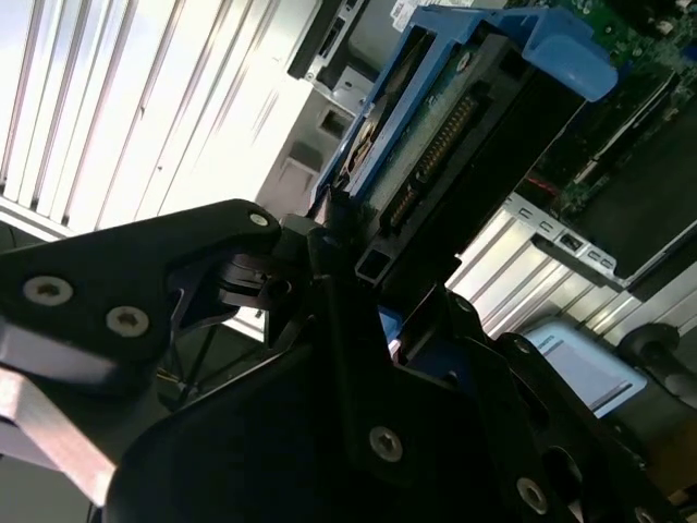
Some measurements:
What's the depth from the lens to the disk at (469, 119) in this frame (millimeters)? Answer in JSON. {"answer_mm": 105}
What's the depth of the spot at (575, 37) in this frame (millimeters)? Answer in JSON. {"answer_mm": 90}
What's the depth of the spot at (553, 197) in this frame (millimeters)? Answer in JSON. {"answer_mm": 350}
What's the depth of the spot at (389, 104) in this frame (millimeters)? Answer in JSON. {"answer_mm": 179}
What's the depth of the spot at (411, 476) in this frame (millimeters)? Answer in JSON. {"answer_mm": 62}
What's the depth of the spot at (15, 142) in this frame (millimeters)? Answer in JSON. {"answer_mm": 504}
